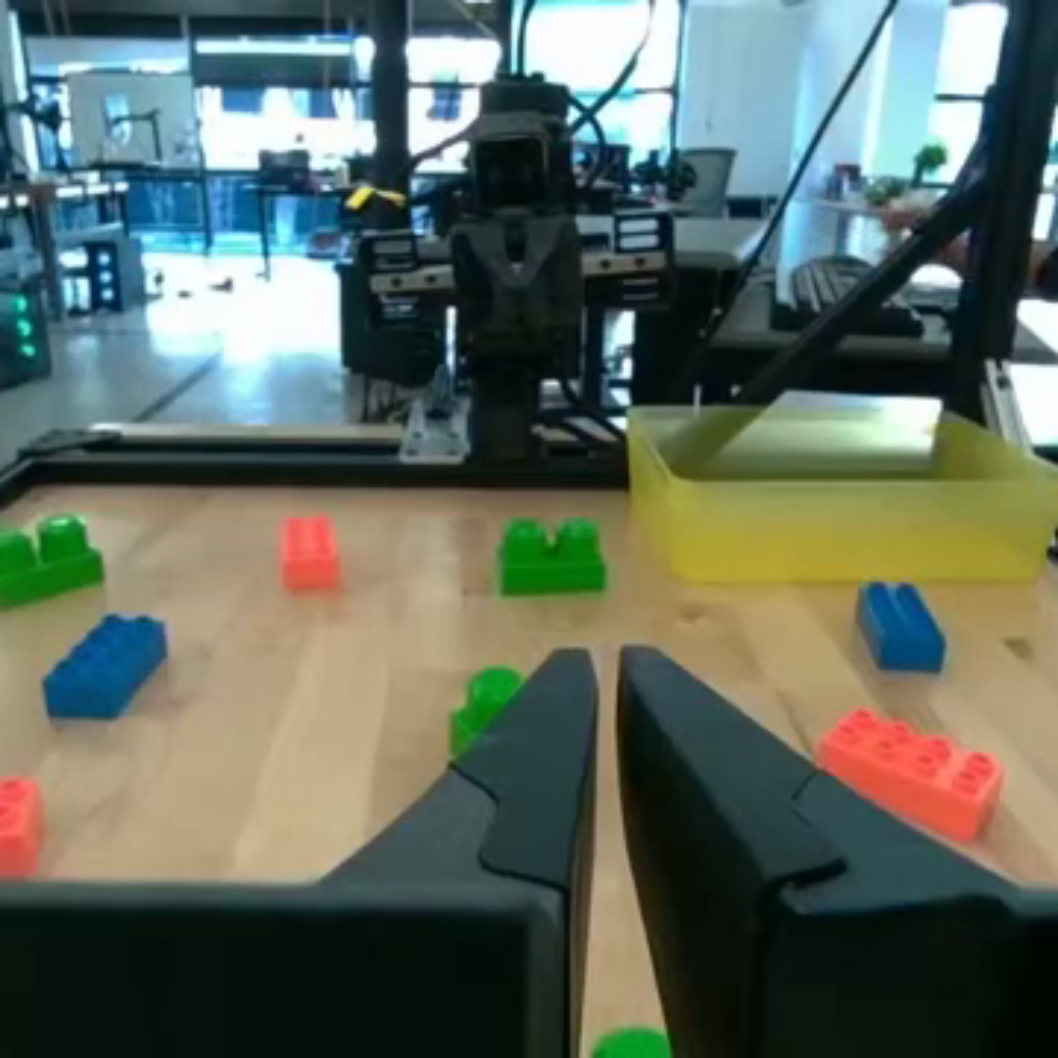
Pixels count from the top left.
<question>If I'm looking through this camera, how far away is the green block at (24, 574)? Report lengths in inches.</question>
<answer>21.0</answer>
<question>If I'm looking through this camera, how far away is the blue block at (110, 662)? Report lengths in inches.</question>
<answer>17.4</answer>
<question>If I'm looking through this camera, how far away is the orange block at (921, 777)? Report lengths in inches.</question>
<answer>14.6</answer>
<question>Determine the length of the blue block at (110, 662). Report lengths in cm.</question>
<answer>6.4</answer>
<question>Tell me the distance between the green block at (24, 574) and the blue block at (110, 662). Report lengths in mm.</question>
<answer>133</answer>
